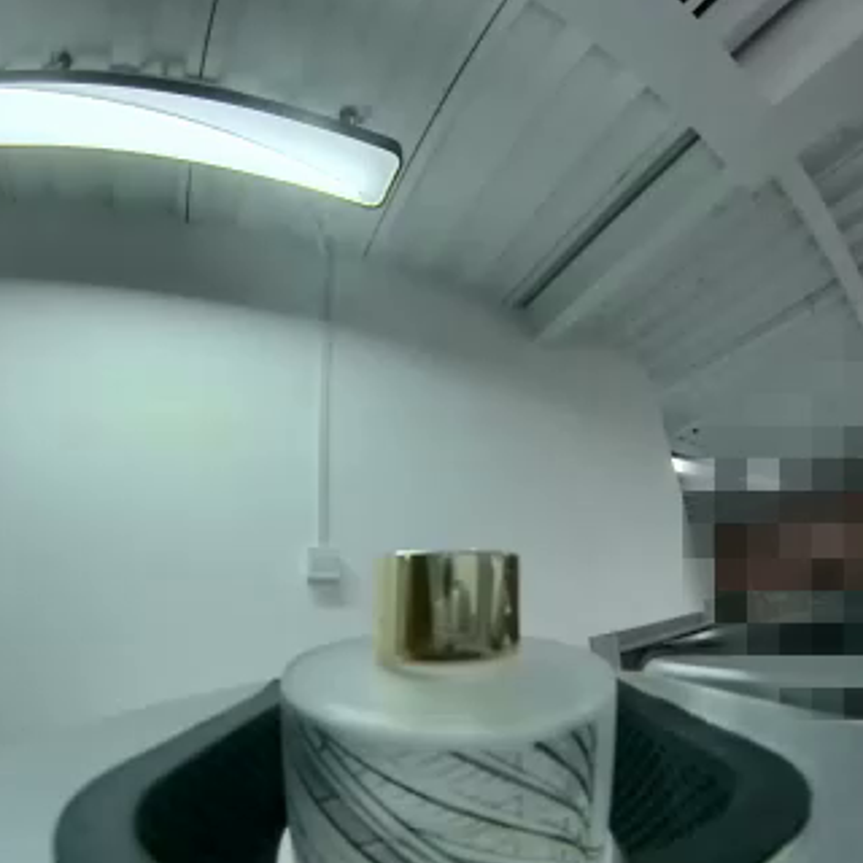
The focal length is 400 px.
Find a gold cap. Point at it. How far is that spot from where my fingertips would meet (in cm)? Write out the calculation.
Where the fingertips would meet: pixel (476, 678), depth ≈ 11.0 cm
Gold cap: pixel (451, 602), depth ≈ 7.1 cm
Forward = object depth - fingertip depth = 7.1 - 11.0 = -3.9 cm
Right of the fingertips ≈ -0.7 cm
Down from the fingertips ≈ -3.3 cm
Straight-line distance = sqrt(forward^2 + right^2 + down^2) = sqrt((-3.9)^2 + (-0.7)^2 + (-3.3)^2) = 5.2 cm
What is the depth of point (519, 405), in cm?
164.8
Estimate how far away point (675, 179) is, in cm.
114.5
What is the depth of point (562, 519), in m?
1.573
